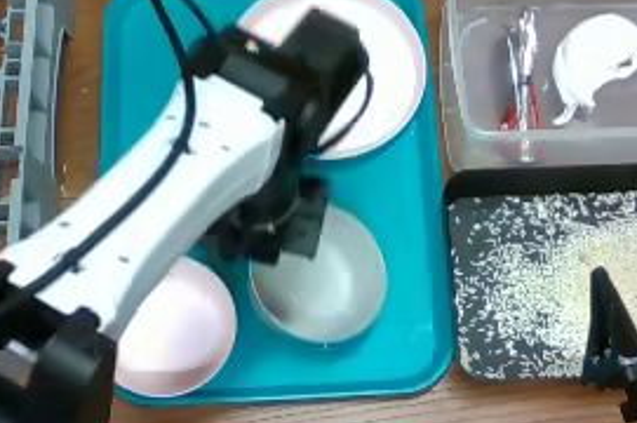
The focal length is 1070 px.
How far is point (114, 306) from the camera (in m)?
0.476
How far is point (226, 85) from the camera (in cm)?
59.0
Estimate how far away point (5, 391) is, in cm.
50.3
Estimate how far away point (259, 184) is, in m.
0.600
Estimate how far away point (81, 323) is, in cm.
46.2
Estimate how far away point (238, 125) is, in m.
0.571
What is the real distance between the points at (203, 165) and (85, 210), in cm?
6.8
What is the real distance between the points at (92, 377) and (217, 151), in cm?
15.4
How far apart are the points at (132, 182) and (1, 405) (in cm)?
12.2
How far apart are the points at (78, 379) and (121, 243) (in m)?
0.076
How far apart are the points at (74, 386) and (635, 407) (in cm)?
41.3
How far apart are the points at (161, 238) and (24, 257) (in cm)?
6.6
